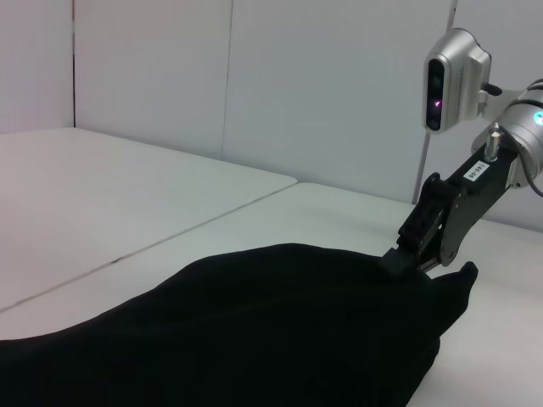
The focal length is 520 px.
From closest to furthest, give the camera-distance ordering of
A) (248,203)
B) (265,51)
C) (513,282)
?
(513,282)
(248,203)
(265,51)

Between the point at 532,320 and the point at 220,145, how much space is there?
0.653 m

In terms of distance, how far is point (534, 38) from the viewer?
2.404 feet

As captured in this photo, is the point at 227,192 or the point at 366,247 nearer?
the point at 366,247

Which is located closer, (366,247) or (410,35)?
(366,247)

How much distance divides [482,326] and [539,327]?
57mm

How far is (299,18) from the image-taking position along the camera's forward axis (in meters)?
0.876

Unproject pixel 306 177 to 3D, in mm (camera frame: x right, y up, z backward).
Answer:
(74, 53, -933)

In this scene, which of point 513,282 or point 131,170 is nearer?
point 513,282

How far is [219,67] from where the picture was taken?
0.964 metres

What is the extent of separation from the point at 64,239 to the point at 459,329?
41.0 cm

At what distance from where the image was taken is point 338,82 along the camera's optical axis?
2.856 ft

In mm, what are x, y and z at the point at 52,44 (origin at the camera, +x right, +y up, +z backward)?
(-431, 328, -1055)

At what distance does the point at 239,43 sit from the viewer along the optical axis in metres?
0.935

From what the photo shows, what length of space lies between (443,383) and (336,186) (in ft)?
1.814

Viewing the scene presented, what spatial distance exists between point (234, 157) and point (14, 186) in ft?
1.321

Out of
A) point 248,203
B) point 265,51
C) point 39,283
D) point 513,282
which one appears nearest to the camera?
point 39,283

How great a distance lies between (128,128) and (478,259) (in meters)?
0.746

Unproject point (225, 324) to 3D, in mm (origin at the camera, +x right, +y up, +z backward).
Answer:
(-29, -84, -370)

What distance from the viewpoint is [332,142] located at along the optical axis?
0.899 meters

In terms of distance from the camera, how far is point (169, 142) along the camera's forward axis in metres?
1.053

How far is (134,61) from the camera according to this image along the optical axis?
3.422ft

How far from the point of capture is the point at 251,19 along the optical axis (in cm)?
91.4
